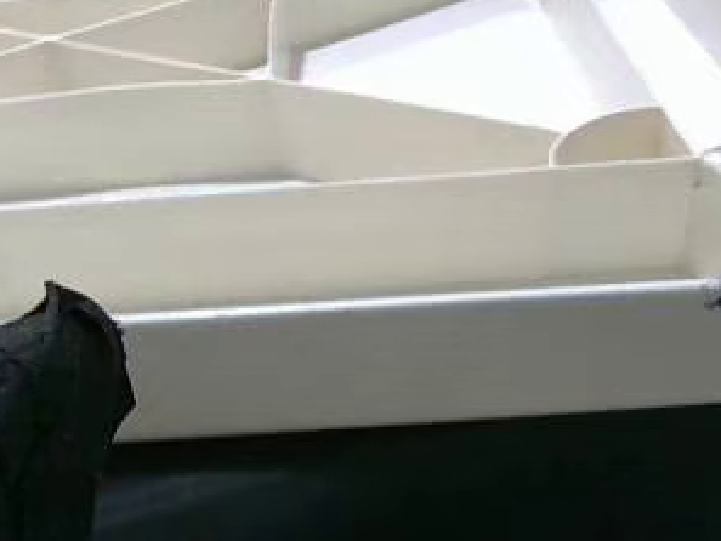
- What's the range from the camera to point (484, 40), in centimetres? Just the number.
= 37
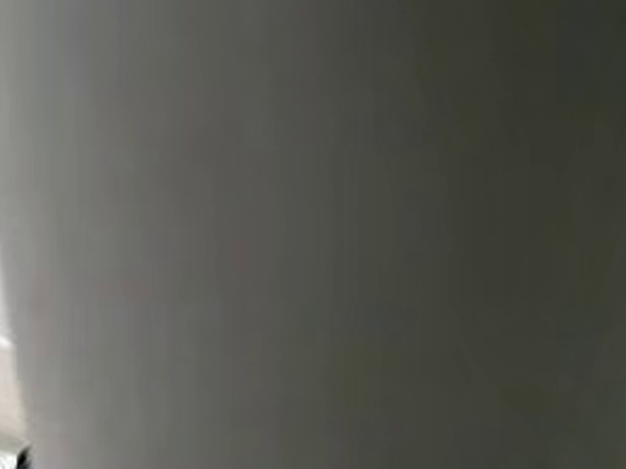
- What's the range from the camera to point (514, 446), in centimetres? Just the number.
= 5
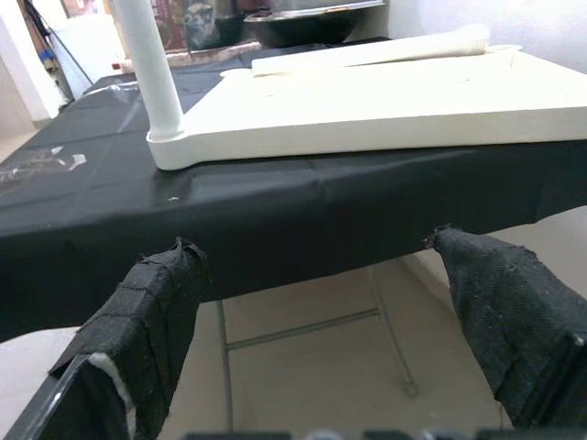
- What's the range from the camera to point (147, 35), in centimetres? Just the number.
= 35
